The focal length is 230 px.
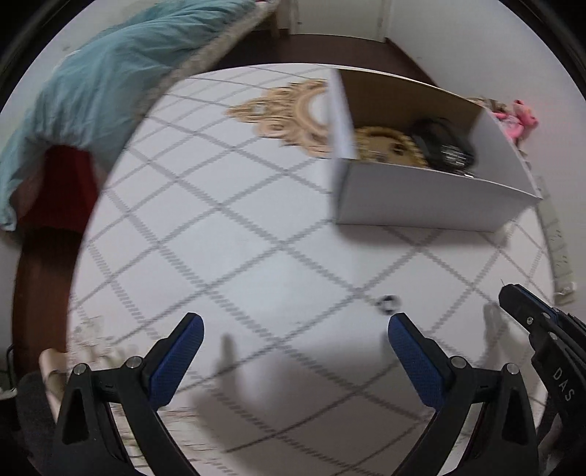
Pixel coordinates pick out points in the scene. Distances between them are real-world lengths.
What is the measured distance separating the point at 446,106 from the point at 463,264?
160mm

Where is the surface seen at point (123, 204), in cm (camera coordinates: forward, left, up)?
(18.4, 18.2, 4.8)

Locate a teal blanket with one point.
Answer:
(91,84)

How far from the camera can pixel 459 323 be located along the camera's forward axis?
0.136 metres

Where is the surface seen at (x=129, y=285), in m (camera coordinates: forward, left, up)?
(0.153, 0.142, -0.031)

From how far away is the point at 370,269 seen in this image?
0.509 ft

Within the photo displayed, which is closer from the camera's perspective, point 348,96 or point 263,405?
point 263,405

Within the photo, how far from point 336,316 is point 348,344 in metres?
0.021

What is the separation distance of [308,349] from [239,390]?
0.056m

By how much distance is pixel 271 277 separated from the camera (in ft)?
0.508

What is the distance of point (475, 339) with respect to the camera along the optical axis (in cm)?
13.0

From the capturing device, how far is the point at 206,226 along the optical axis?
0.170m

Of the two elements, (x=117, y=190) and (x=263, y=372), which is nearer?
(x=263, y=372)

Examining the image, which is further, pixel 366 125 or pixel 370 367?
pixel 366 125

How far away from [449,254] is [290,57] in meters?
1.695

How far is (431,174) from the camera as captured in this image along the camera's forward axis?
10.3 cm

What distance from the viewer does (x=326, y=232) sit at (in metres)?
0.166

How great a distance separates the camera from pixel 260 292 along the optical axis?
0.151m
